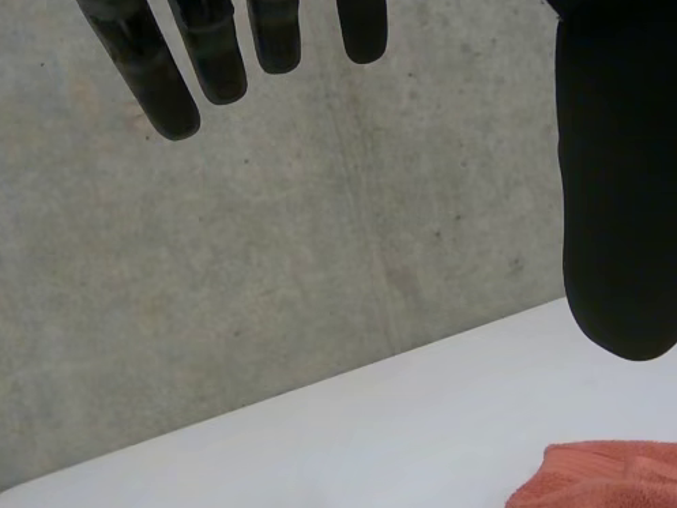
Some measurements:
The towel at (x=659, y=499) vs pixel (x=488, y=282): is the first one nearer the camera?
yes

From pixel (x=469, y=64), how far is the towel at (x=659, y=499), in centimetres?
about 62.8 cm

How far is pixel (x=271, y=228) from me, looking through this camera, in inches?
about 28.4 in

